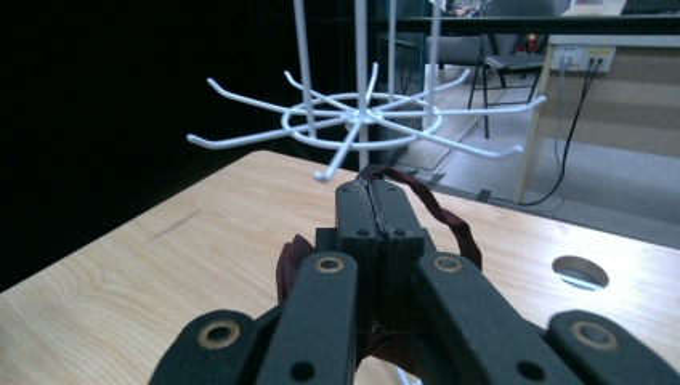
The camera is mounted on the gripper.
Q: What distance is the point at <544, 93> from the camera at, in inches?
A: 50.9 in
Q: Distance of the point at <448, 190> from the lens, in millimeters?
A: 1738 mm
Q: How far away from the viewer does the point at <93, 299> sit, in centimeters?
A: 38.3 cm
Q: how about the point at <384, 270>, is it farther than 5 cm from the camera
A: yes
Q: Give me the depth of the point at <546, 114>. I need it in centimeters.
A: 132.6 cm
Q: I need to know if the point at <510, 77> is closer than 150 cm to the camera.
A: no
